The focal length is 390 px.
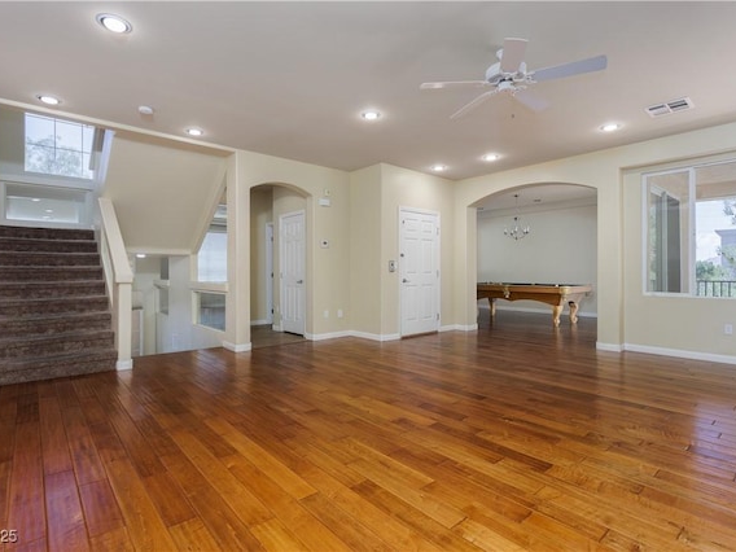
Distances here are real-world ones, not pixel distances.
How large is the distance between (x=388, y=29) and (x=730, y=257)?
16.2 feet

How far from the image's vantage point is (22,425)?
2.71 m

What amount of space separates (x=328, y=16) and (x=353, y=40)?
310 mm

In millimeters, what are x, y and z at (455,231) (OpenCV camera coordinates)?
(1636, -839, 7390)

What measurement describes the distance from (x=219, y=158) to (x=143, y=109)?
1.65 m

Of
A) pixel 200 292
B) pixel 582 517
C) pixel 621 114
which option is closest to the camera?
pixel 582 517

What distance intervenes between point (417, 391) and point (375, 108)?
2.81m

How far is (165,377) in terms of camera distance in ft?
13.0

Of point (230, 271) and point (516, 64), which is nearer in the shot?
point (516, 64)

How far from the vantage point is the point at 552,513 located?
1.78m

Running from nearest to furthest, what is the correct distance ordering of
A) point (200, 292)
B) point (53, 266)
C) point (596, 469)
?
point (596, 469) → point (53, 266) → point (200, 292)

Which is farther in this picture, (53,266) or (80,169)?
(80,169)

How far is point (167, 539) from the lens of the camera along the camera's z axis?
157 cm

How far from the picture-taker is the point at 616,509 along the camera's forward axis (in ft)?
5.96

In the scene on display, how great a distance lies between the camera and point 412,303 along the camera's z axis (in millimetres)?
6629

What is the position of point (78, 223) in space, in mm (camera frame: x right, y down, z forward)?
(-5787, -1045, 7654)

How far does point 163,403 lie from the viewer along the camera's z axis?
3.20 meters

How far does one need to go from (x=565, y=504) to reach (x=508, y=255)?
9741 mm

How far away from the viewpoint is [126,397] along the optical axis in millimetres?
3350

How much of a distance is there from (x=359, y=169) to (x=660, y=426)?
5.12 metres

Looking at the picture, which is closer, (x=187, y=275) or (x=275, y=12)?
(x=275, y=12)

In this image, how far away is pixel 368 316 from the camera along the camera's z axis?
634cm

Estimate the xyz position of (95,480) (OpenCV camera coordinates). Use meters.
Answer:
(-1.43, 1.07, 2.01)
